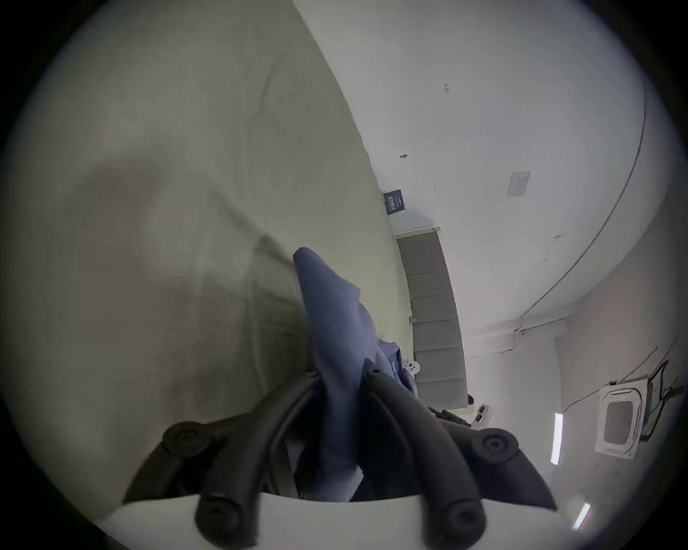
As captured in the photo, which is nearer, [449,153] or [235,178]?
[235,178]

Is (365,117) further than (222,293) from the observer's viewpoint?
Yes

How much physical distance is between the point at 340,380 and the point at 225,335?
61 millimetres

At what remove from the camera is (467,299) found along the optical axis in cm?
256.6

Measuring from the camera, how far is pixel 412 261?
1.256m

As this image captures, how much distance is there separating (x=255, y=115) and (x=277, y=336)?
16.9 cm

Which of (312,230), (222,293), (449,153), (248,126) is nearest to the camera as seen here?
(222,293)

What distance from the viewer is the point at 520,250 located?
154.0cm

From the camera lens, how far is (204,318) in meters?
0.077

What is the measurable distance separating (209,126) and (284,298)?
4.89 inches

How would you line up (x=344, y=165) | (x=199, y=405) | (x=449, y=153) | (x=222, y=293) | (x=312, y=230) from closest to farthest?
(x=199, y=405) < (x=222, y=293) < (x=312, y=230) < (x=344, y=165) < (x=449, y=153)

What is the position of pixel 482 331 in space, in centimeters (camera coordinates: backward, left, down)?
(-434.8, -357.4, 145.0)

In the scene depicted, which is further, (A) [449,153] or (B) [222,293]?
(A) [449,153]

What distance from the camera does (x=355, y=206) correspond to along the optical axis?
1.305ft

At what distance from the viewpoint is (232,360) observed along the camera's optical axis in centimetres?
8.7

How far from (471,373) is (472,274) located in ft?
12.718

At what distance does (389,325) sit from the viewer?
1.830ft

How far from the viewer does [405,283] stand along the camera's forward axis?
1.112m

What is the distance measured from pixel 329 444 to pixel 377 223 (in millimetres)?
646

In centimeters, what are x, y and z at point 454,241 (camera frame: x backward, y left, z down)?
(-152.1, -91.2, -28.9)

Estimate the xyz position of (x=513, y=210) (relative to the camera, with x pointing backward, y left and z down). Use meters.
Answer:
(-1.145, -1.289, -0.499)

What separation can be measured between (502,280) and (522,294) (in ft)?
3.526

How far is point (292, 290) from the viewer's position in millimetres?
149
